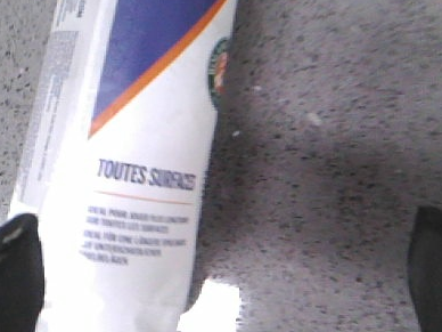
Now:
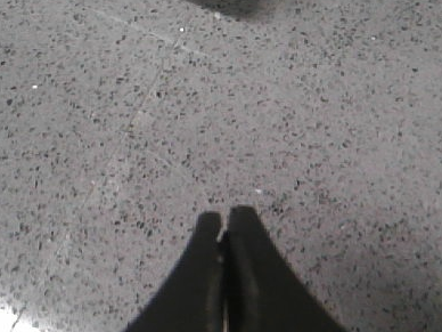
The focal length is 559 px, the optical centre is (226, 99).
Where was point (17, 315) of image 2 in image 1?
out of view
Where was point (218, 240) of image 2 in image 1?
on the gripper
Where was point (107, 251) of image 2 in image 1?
out of view
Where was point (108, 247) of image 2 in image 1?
out of view
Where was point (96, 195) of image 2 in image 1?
out of view
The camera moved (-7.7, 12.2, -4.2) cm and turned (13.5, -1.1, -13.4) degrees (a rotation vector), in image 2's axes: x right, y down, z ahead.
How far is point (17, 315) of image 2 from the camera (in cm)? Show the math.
In image 1: out of view, so can't triangulate
Estimated depth ≈ 24.4 cm
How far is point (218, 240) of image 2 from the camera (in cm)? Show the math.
In image 1: it moves with the camera, so can't triangulate
Estimated depth ≈ 9.9 cm
